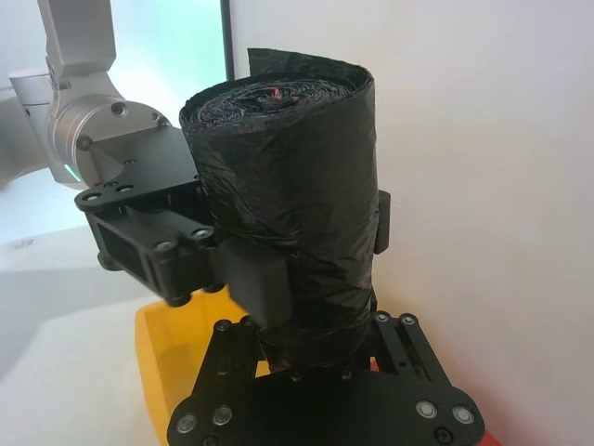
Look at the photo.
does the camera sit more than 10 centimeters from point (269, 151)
no

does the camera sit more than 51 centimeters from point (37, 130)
no

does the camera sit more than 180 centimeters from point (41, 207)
no

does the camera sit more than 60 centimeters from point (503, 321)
no

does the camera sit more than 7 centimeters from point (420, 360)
yes

